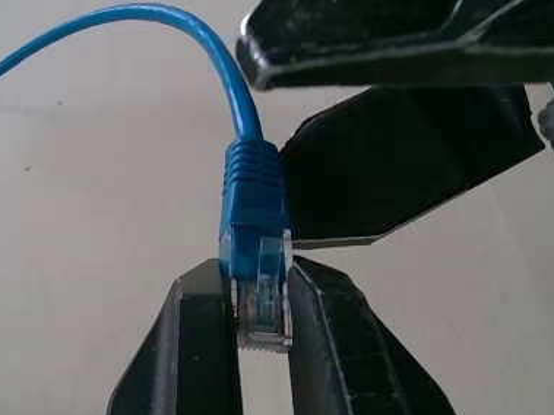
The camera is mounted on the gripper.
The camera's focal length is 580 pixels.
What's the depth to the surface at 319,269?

Approx. 92 millimeters

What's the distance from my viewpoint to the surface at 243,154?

Approx. 117 millimeters

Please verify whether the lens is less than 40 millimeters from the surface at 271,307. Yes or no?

No

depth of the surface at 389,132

Approx. 124 millimeters

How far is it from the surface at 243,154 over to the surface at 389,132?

Approx. 31 millimeters

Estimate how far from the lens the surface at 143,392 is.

Approx. 65 millimeters

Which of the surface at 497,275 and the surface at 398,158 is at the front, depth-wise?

The surface at 398,158

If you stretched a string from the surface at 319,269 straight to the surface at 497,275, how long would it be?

Approx. 149 millimeters

